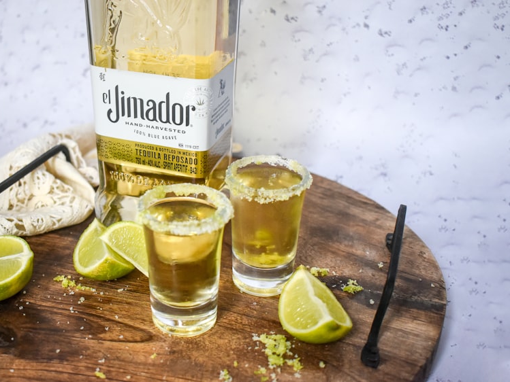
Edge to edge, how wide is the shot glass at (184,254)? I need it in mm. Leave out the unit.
40

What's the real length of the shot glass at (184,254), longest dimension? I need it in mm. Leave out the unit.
87

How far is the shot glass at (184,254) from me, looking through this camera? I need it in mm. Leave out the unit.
546

